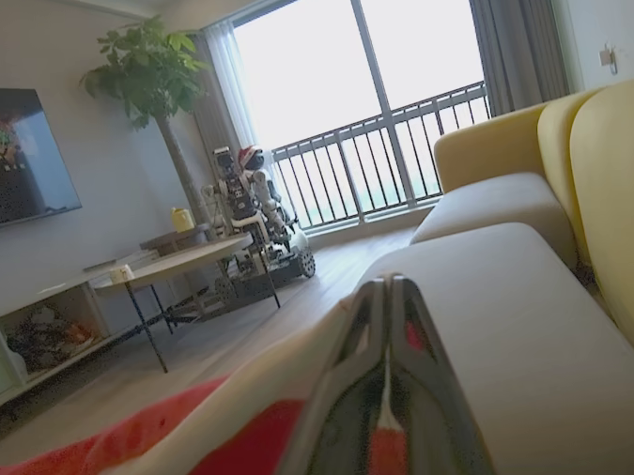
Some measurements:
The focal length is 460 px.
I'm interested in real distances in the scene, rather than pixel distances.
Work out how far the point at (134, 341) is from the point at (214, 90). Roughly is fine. 2.3 meters
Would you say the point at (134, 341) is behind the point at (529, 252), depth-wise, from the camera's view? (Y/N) Y
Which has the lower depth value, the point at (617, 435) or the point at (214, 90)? the point at (617, 435)
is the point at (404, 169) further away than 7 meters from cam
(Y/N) N
